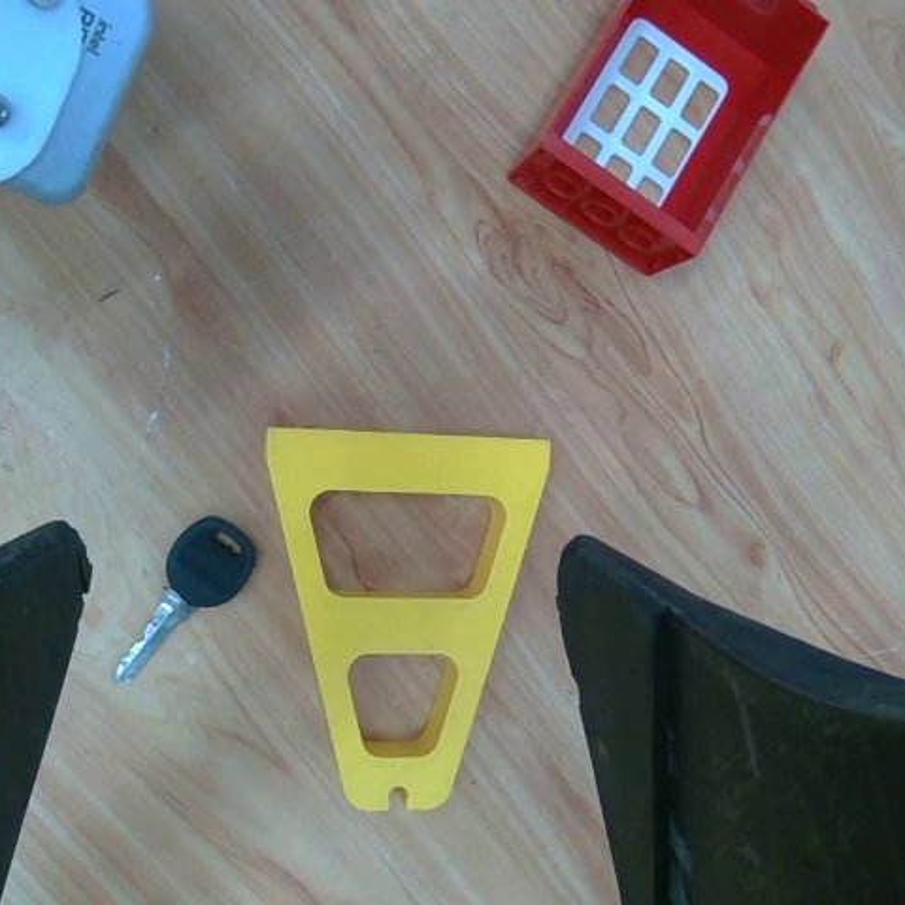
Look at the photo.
<question>If you cut the photo in half but wanted to keep the key located at (210,564), which half would you throw away, left or right?</question>
<answer>Right.</answer>
<question>To push the key located at (210,564) aside, should the gripper travel along the right or left part of the frame?</question>
<answer>Left.</answer>
